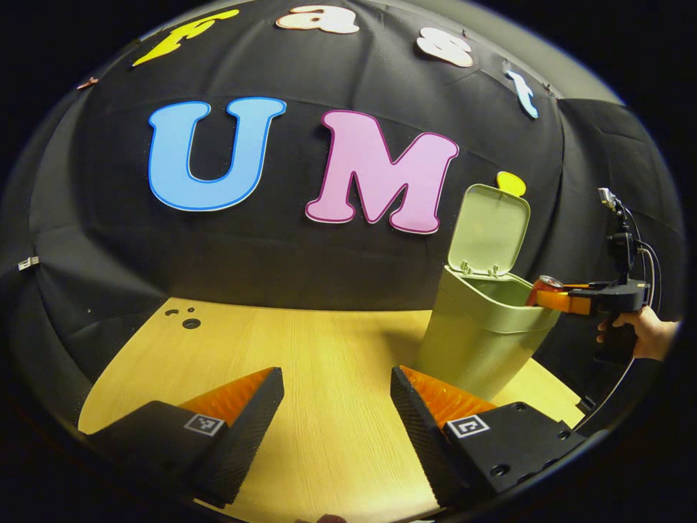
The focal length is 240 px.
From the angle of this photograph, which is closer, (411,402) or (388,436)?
(411,402)

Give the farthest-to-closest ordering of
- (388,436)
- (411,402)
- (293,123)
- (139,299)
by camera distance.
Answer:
(139,299)
(293,123)
(388,436)
(411,402)

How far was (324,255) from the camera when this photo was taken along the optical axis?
56.5 cm

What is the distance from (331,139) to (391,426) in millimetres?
639

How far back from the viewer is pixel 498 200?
398 millimetres

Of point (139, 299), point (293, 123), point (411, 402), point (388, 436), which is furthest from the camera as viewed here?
point (139, 299)

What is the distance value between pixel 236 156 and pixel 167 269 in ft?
1.259

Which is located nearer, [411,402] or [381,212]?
[411,402]

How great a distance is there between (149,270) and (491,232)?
85.9cm

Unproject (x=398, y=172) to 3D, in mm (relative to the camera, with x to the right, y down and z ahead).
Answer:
(119, -233, 494)

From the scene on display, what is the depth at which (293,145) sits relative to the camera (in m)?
0.421

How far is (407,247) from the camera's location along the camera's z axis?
23.40 inches

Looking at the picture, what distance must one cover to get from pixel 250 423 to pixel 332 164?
497 mm

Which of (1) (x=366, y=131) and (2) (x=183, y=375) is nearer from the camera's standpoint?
(2) (x=183, y=375)

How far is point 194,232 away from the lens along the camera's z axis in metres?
0.455

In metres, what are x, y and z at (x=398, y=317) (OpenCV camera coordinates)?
(0.160, 0.199, 0.697)

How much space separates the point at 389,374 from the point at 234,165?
0.602 m

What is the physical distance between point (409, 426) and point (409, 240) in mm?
535

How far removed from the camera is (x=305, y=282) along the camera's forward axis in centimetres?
59.5

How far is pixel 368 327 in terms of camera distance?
0.633 meters

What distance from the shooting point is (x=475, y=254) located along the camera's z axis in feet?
1.437

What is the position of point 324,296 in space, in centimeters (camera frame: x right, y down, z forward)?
(-6.7, 11.0, 63.0)

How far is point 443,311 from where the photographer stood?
390 mm
